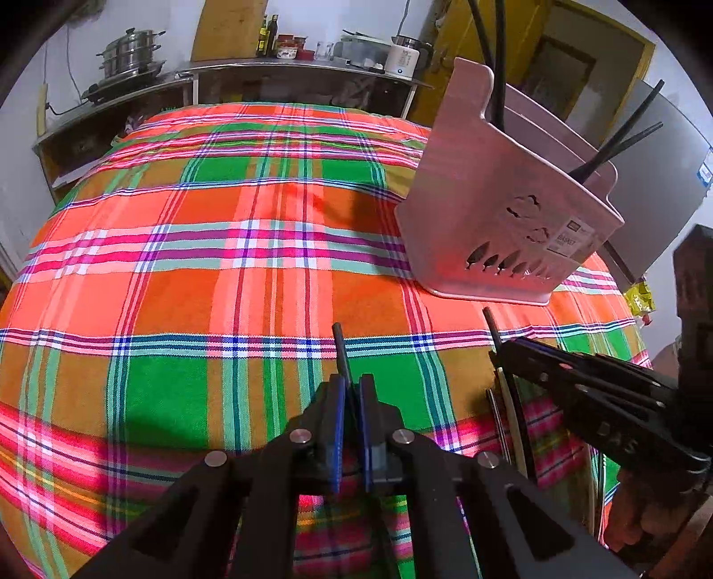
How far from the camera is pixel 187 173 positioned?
180 mm

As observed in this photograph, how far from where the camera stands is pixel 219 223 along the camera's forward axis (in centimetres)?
15.8

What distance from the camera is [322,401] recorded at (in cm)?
10.0

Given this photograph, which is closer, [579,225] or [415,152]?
[579,225]

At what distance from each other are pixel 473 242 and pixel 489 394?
89 millimetres

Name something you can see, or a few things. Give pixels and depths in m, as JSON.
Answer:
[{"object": "black chopstick", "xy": [342, 351], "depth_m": 0.134}, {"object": "plaid cloth", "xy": [178, 290], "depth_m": 0.126}]

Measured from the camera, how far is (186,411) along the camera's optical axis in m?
0.099

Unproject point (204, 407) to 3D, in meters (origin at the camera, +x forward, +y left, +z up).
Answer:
(0.103, 0.065, -0.042)

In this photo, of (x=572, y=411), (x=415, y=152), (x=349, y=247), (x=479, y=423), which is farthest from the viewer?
(x=415, y=152)

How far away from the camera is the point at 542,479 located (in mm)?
116

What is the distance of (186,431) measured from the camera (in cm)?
9.5

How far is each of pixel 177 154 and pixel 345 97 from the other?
1476 millimetres

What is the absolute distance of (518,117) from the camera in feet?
0.358

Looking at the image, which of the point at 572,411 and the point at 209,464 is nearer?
the point at 209,464

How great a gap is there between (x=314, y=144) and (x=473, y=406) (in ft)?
0.862

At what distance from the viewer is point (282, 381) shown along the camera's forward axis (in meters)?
0.120

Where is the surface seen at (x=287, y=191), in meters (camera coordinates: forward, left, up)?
(0.188, 0.049, 0.090)

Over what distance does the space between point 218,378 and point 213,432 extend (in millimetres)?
25
